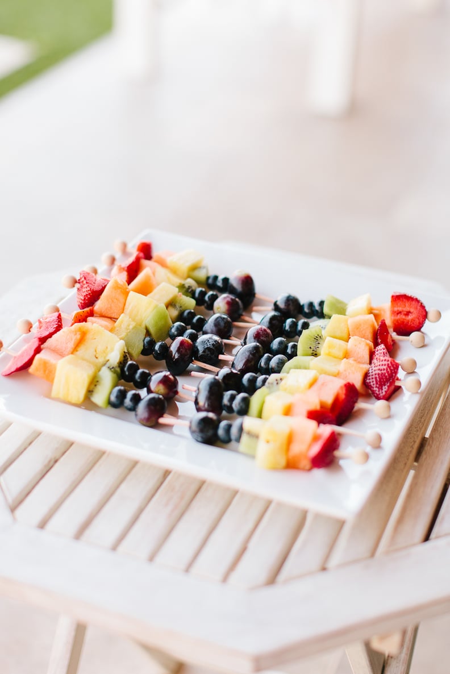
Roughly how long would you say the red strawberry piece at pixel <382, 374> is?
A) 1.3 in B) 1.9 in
A)

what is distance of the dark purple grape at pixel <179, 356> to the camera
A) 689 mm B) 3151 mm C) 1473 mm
A)

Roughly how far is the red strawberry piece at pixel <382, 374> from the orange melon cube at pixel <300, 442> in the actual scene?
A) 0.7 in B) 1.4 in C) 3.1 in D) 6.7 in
C)

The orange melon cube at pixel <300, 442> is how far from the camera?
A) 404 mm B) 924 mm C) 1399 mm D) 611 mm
D)

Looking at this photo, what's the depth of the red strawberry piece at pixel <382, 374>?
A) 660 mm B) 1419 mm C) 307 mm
A)

